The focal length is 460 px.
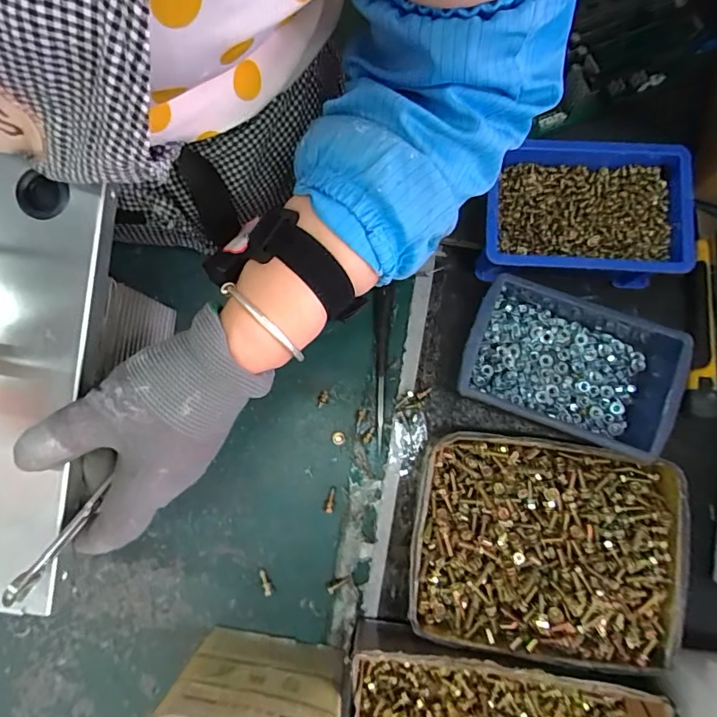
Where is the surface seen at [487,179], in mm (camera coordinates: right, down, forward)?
(74, -102, 260)

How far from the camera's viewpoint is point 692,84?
38.3 cm

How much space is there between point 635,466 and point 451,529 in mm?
146

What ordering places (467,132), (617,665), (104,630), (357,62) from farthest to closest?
(104,630) → (617,665) → (357,62) → (467,132)

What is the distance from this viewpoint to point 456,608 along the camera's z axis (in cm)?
32.6

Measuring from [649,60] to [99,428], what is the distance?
48.9cm

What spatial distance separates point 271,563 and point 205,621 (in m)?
0.07

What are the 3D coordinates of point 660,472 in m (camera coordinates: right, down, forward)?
(0.220, 0.083, 0.337)

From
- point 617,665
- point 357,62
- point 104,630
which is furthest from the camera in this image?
point 104,630

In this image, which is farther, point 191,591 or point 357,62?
point 191,591

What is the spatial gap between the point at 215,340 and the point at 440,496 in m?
0.20

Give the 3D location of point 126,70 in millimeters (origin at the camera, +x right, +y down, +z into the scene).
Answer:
(-82, -102, 160)

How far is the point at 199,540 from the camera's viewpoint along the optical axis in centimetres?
36.5

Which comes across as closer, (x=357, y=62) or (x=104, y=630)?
(x=357, y=62)

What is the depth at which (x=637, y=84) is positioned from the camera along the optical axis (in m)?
0.39

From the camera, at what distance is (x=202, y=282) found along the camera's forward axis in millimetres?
387

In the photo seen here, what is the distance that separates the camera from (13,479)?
0.25m

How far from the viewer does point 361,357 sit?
1.236ft

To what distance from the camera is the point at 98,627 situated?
0.36m

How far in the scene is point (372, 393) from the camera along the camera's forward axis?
14.71 inches

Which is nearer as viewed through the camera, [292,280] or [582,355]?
[292,280]

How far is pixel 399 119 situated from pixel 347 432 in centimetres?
23.0

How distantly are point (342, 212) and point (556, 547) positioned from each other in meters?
0.27
